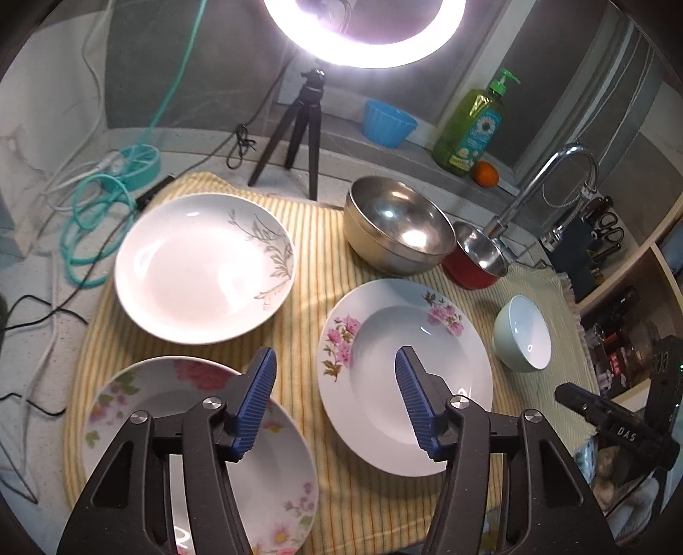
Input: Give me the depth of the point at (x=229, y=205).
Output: 267 millimetres
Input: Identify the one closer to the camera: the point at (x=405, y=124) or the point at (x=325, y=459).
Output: the point at (x=325, y=459)
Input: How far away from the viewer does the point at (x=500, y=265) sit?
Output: 342 millimetres
